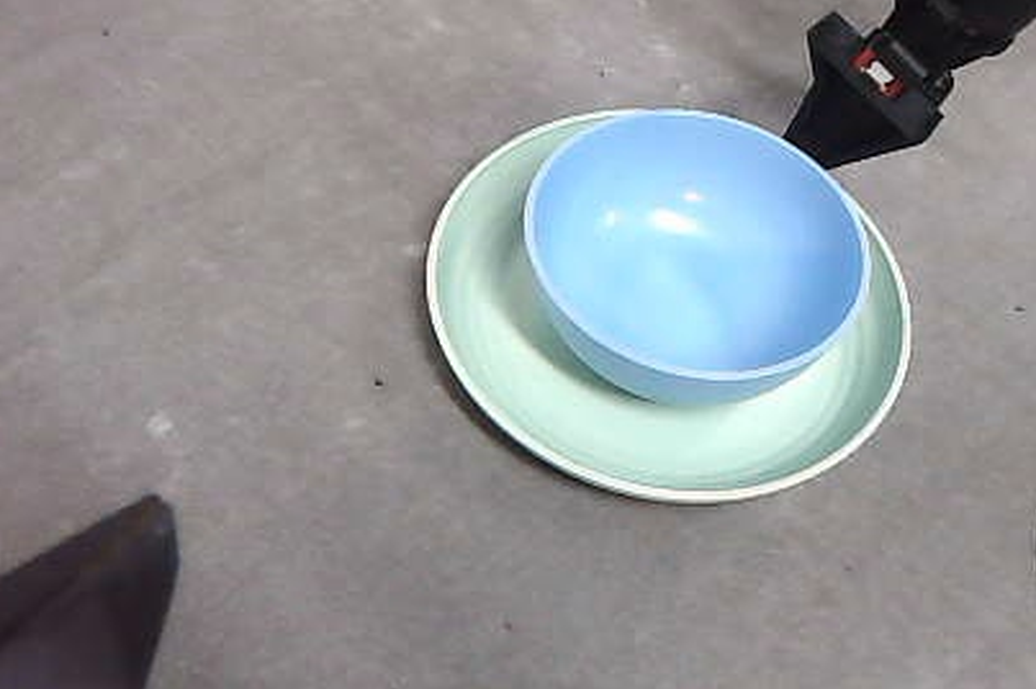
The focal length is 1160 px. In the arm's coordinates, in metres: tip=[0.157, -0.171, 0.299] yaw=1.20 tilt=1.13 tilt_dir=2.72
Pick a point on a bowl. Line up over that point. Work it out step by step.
Bowl: at (695, 253)
Where the gripper would land: below the image
Error right in the image ≈ 0.062 m
Error up in the image ≈ 0.286 m
Image right, in the arm's axes = (cos(yaw), sin(yaw)) = (cos(1.20), sin(1.20)) = (0.362, 0.932)
Image up, in the arm's axes = (-sin(yaw), cos(yaw)) = (-0.932, 0.362)
Move = error right × image right + error up × image up = 0.062 × (0.362, 0.932) + 0.286 × (-0.932, 0.362) = (-0.244, 0.161) m
Target = tip + move = (0.157, -0.171) + (-0.244, 0.161) = (-0.087, -0.010) m
Length of the move = √((-0.244)² + 0.161²) = 0.292 m
Lined up before moving (within 0.02 m)? 0.292 ≥ 0.02, so no
